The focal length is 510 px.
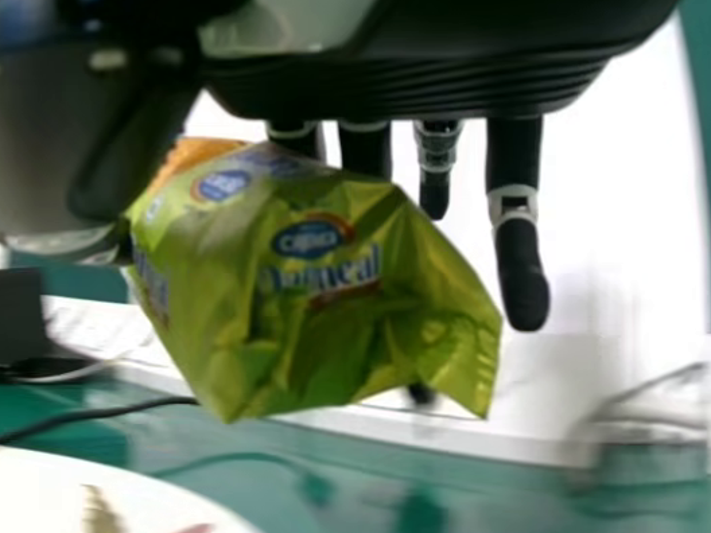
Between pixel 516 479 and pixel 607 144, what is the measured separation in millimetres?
316

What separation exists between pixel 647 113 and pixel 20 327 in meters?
0.728

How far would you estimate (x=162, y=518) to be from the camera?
0.199 metres

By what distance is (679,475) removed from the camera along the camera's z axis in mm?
286

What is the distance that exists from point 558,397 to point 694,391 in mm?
124

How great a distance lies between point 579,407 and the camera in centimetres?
36.2

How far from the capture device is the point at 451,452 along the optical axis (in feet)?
1.243

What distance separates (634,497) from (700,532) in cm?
6.2

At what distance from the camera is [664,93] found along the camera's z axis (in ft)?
1.340

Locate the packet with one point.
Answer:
[315,279]

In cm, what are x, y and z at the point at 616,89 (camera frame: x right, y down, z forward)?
(25.2, -17.3, 43.7)

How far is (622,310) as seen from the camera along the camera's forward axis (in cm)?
41.3

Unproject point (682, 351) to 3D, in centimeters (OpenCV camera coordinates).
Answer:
(28.1, 7.6, 38.2)

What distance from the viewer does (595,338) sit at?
0.401m

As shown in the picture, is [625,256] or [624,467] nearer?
[624,467]

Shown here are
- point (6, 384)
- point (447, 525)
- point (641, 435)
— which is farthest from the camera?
point (6, 384)

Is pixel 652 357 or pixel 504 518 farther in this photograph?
pixel 652 357

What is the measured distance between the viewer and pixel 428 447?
0.393m
